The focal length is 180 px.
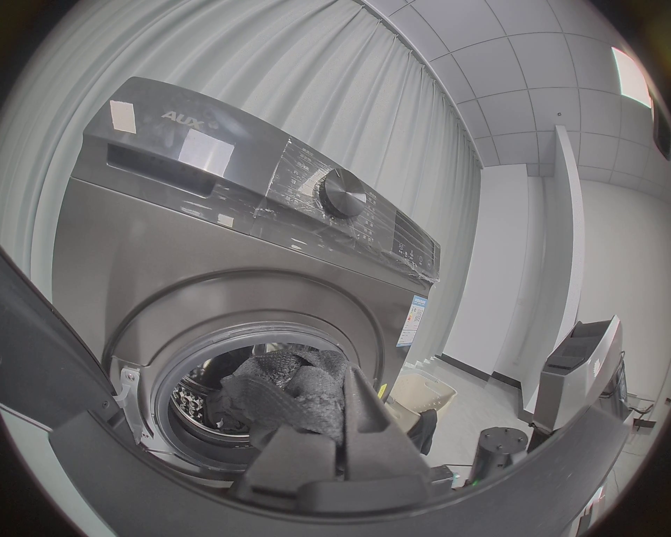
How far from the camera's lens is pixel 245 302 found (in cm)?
18.5

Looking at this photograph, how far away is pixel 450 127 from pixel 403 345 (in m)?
2.311

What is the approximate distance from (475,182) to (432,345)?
7.450 feet

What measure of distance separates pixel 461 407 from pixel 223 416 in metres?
1.598

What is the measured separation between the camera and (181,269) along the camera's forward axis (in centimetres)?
13.7

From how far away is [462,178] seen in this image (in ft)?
5.496

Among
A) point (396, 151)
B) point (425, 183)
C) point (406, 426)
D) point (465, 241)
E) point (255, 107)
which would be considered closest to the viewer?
point (406, 426)

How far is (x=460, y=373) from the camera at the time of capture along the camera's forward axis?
169.9 centimetres

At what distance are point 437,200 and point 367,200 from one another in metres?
1.457

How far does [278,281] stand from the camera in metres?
0.199

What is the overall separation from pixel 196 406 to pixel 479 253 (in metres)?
2.896

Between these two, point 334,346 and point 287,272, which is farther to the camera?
point 334,346

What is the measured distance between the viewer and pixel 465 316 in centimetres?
196.6

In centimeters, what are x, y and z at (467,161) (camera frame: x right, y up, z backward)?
(167.6, 134.3, -177.9)

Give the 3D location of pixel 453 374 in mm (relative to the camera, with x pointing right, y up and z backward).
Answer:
(1329, -1214, -1631)

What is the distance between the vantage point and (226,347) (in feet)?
0.562

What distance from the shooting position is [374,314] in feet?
0.932

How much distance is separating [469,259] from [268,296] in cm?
259.8

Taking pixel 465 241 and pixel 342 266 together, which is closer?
pixel 342 266

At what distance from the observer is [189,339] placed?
0.154 metres

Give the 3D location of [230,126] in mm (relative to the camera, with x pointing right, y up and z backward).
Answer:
(-103, 138, -135)

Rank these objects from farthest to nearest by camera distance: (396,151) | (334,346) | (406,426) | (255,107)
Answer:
(396,151) → (255,107) → (406,426) → (334,346)

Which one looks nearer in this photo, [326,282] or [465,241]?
[326,282]
